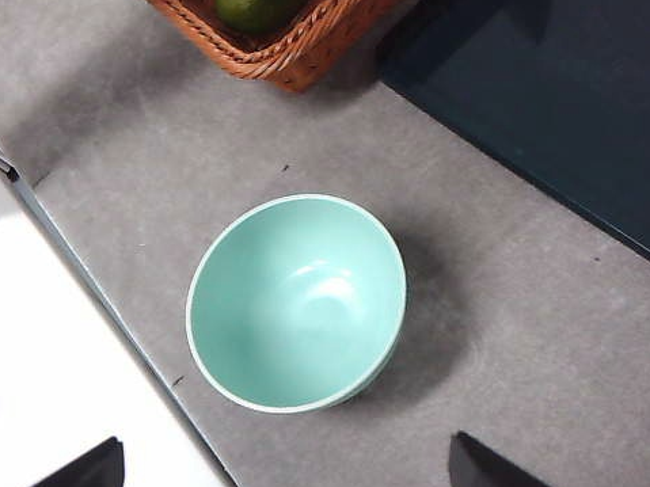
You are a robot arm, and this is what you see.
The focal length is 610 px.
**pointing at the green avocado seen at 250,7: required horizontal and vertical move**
2.6 cm to the left and 11.3 cm up should do it.

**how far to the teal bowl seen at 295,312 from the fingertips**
Approximately 24.8 cm.

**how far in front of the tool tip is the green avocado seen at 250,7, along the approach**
Roughly 38.0 cm.

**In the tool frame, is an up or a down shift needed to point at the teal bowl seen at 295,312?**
In the tool frame, pointing straight at the teal bowl seen at 295,312 requires the gripper to move down.

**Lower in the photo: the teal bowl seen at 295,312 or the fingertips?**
The fingertips are lower in the photo.

